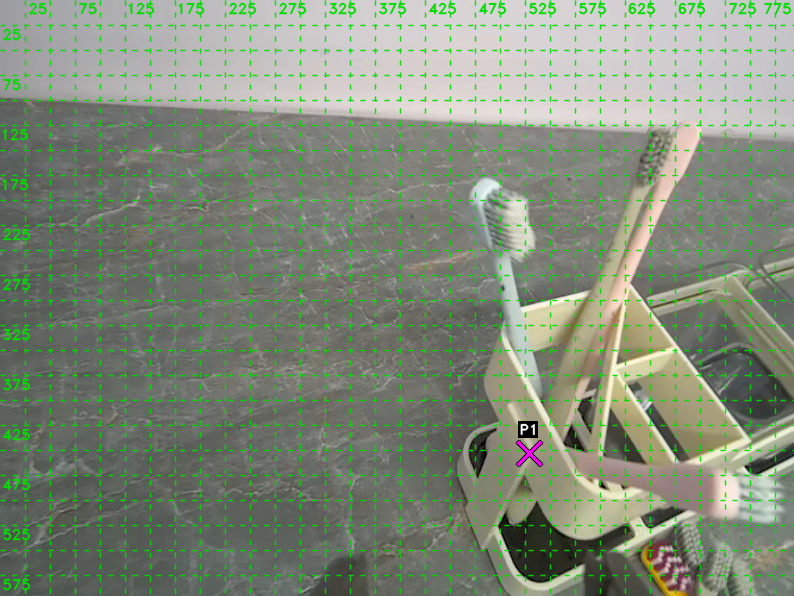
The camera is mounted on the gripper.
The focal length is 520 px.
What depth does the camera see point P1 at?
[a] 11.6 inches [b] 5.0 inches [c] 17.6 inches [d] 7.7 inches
d
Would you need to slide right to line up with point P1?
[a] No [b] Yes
b
